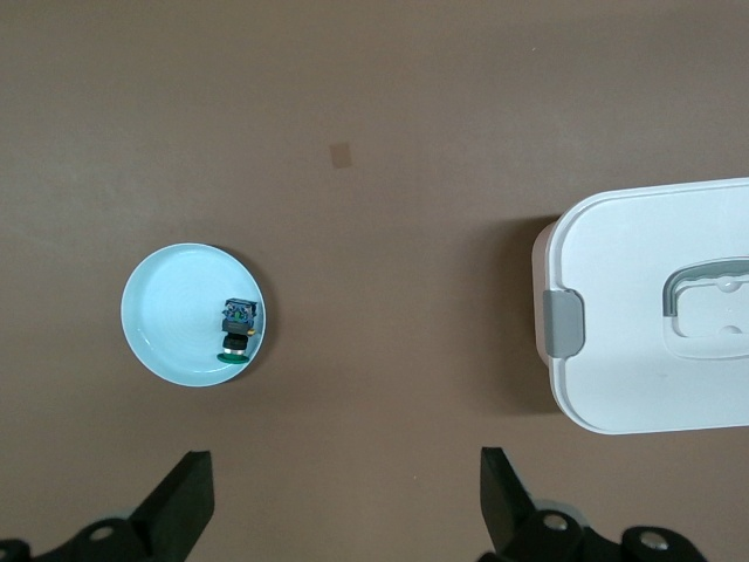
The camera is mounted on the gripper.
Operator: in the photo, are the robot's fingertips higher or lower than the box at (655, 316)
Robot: Lower
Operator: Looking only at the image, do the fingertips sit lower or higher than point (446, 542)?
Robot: Higher
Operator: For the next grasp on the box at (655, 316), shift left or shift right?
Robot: Right
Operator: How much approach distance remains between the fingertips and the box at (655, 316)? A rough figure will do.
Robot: 10 inches
